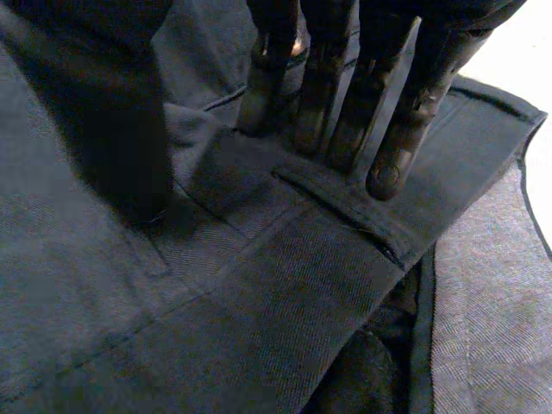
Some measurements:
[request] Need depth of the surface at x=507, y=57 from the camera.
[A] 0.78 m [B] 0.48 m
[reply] B
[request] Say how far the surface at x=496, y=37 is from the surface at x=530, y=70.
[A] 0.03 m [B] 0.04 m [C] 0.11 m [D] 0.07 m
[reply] D
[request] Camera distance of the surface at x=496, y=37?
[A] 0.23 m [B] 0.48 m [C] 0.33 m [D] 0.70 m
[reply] B
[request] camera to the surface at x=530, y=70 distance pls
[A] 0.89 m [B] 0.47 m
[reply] B
